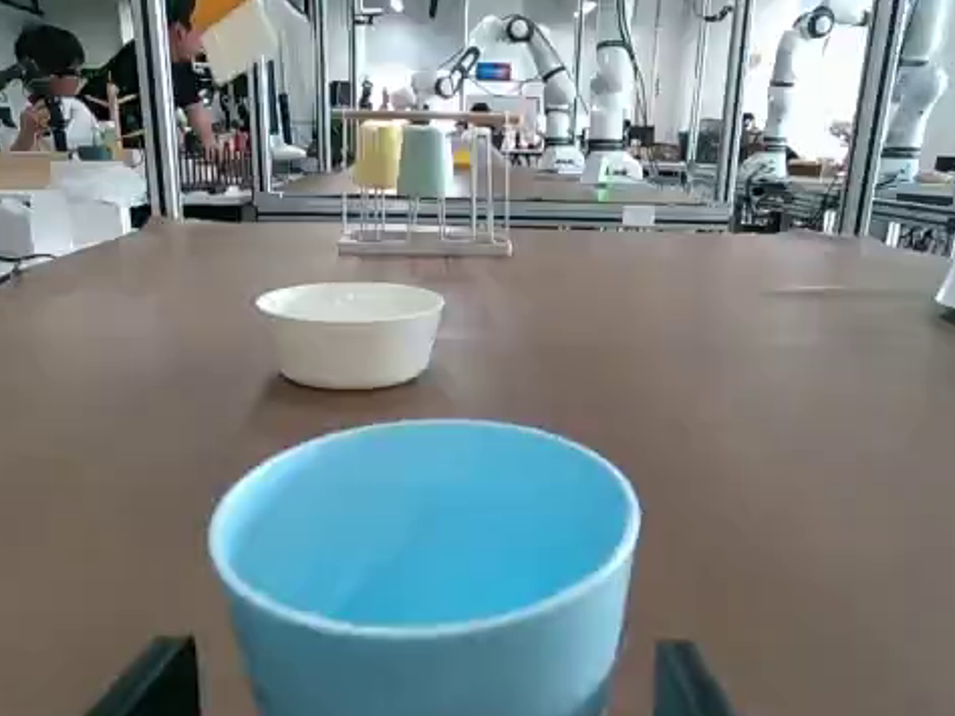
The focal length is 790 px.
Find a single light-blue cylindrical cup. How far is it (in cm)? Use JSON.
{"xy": [426, 648], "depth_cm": 11.2}
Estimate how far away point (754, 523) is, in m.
0.323
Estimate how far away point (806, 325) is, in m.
0.676
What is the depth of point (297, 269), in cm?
89.7
